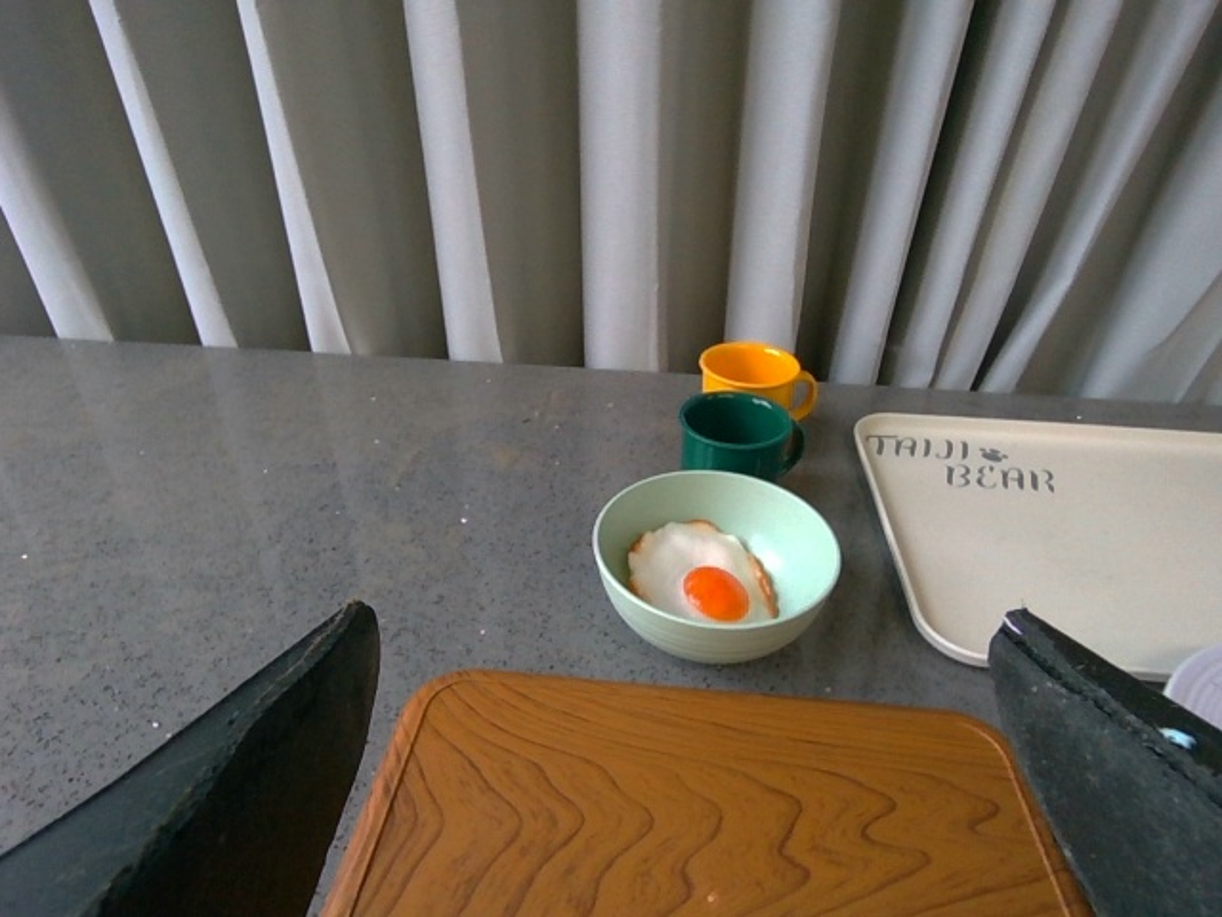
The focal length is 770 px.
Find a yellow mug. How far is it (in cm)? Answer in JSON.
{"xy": [753, 367], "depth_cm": 61.4}
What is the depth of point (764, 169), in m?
0.592
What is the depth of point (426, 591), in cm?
45.1
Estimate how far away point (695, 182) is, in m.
0.625
